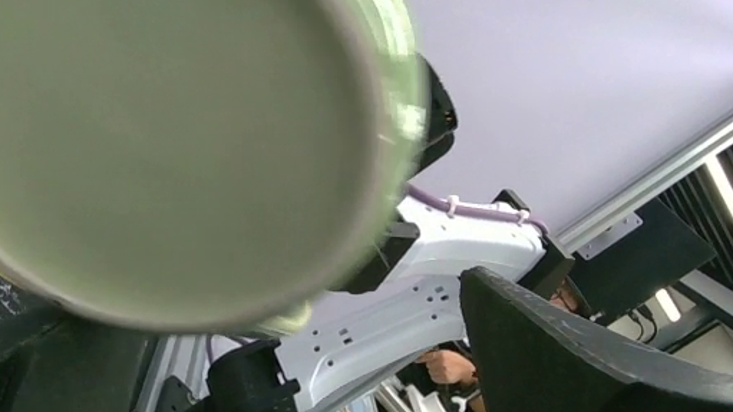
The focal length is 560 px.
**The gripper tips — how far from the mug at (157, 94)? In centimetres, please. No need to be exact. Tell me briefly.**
Something like 8 centimeters.

